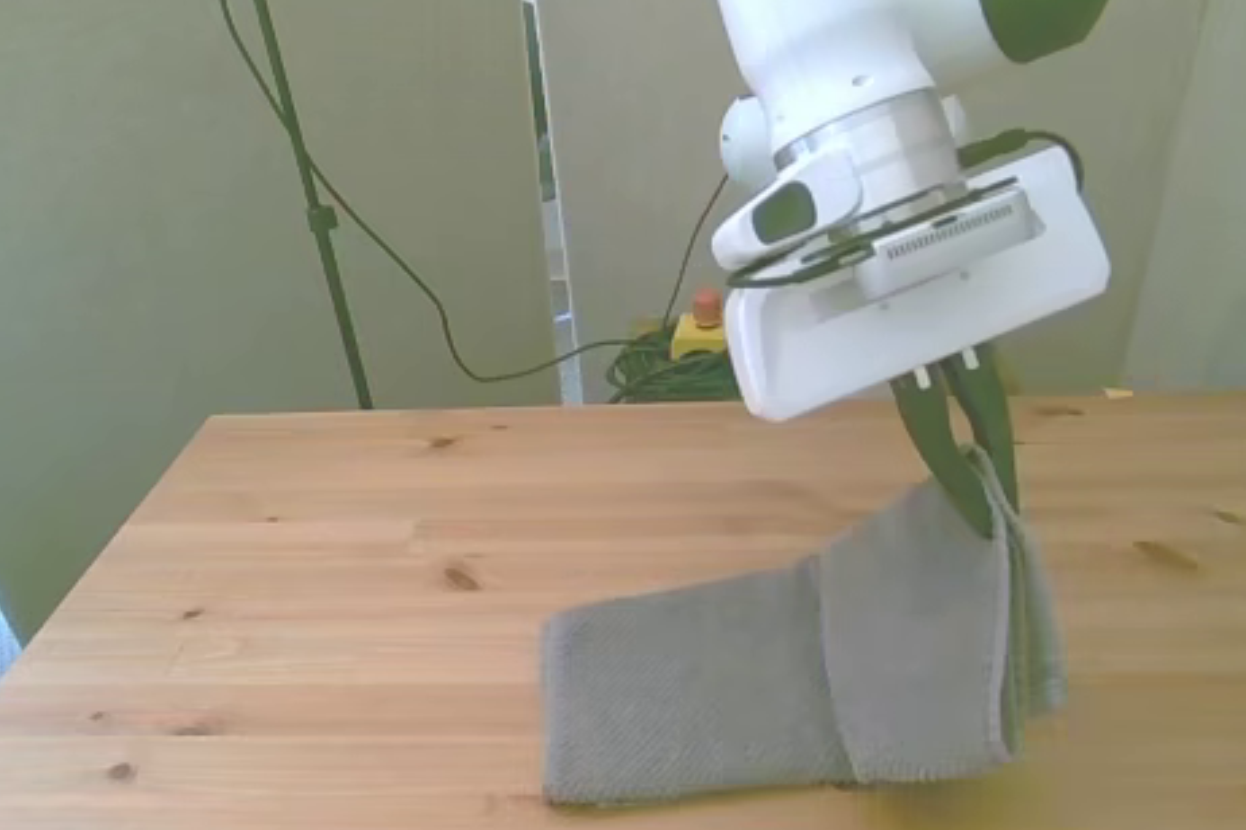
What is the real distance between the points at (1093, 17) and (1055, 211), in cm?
10.2
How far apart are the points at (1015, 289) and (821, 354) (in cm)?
10.6
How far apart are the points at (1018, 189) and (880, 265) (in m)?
0.080
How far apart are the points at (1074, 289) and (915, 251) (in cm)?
8.6
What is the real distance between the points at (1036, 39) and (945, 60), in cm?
4.6
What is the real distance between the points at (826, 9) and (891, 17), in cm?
3.4
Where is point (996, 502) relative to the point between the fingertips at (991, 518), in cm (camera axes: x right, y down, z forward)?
0.1, -0.9, -0.7
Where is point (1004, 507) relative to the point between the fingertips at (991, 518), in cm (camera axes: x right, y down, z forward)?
0.4, -0.6, -1.1
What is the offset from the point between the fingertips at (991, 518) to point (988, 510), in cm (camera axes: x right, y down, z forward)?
-0.5, -0.5, -1.2
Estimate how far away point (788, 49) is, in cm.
50.5
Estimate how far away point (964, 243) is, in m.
0.539
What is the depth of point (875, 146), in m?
0.502
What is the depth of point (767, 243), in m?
0.510
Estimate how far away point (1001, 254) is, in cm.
54.0
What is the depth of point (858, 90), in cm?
50.0
